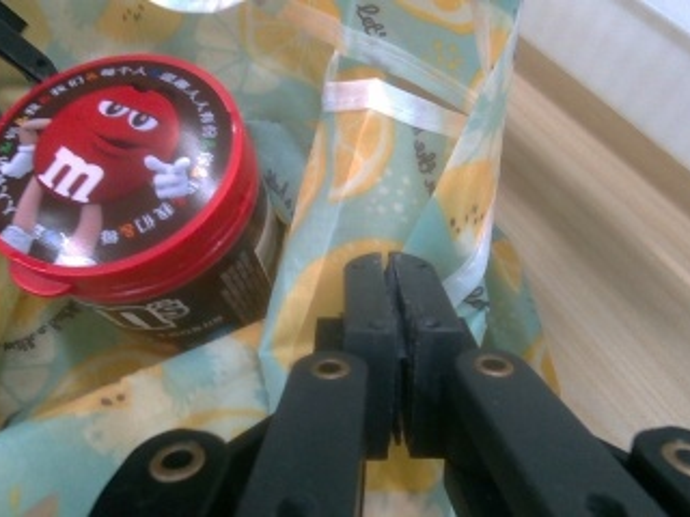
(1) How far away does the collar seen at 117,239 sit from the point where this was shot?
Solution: I'd need a view that shows the collar, and this one doesn't.
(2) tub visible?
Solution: Yes
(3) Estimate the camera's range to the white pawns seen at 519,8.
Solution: No white pawns in view, so I can't say.
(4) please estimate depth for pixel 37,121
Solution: The depth is 11.0 cm.
